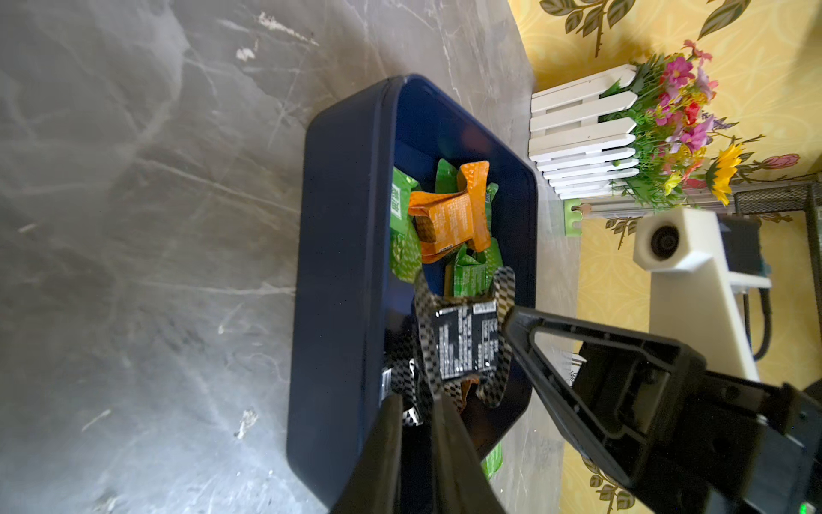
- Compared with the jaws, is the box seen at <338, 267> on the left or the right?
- left
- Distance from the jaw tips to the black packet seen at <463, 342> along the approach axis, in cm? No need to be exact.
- ~6 centimeters
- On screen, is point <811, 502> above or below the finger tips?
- below
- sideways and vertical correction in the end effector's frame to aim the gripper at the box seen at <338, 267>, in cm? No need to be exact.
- left 3 centimeters; up 3 centimeters
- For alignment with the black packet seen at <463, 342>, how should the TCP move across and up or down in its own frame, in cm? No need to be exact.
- right 3 centimeters; down 3 centimeters
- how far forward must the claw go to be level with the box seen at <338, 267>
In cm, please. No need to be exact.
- ~4 centimeters
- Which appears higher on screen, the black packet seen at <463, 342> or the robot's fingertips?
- the black packet seen at <463, 342>
